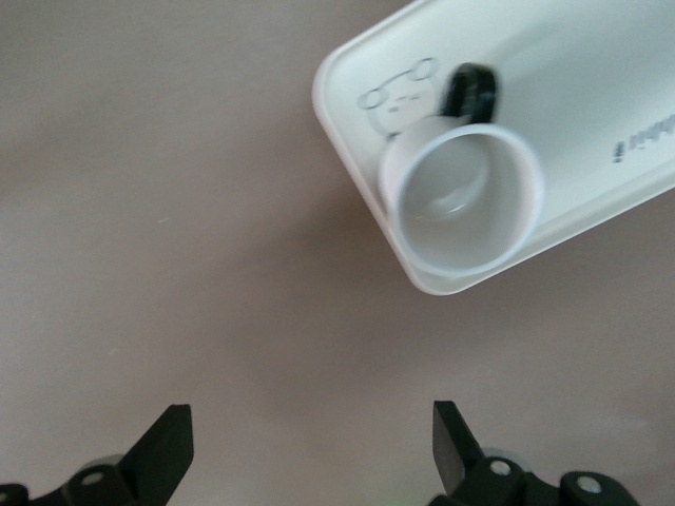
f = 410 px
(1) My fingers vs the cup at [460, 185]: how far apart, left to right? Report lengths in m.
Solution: right by 0.106 meters
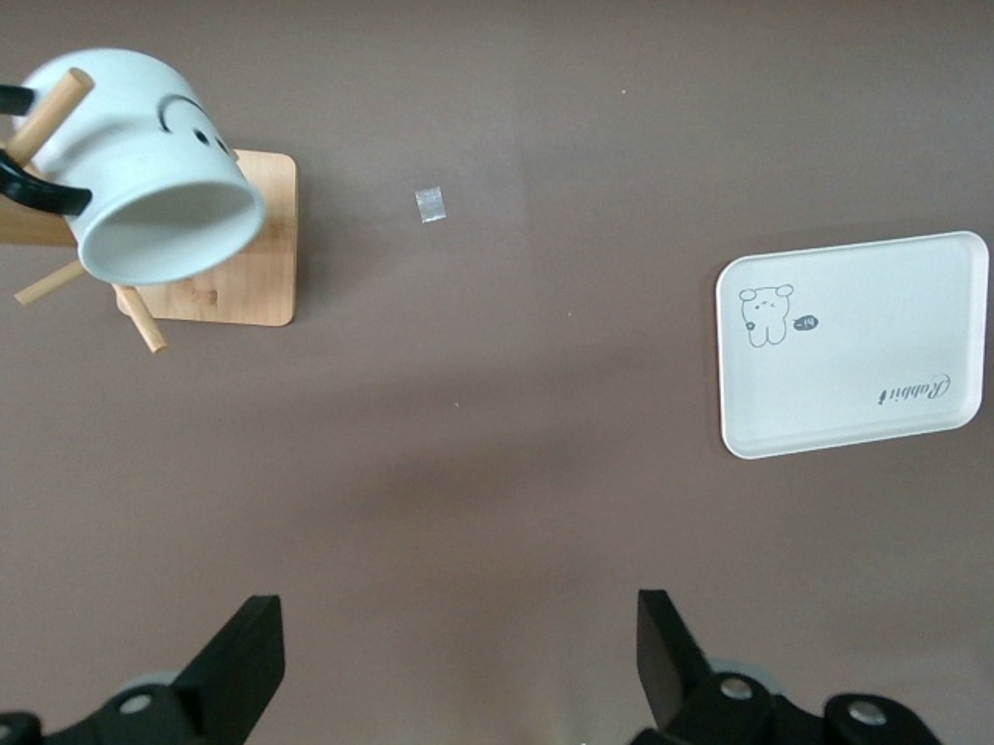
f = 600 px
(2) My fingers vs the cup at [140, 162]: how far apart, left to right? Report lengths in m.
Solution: left by 0.149 meters
